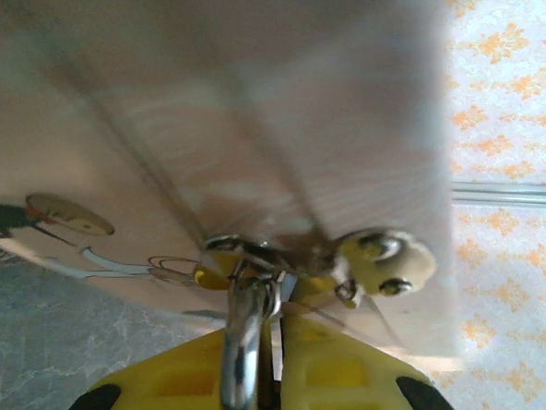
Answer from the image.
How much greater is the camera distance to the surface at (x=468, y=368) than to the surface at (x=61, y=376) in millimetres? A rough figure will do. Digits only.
475
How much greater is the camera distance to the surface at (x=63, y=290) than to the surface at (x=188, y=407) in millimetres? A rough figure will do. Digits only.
82
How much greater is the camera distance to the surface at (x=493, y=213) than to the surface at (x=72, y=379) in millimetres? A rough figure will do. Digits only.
577
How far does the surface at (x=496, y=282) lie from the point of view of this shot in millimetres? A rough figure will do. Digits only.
670
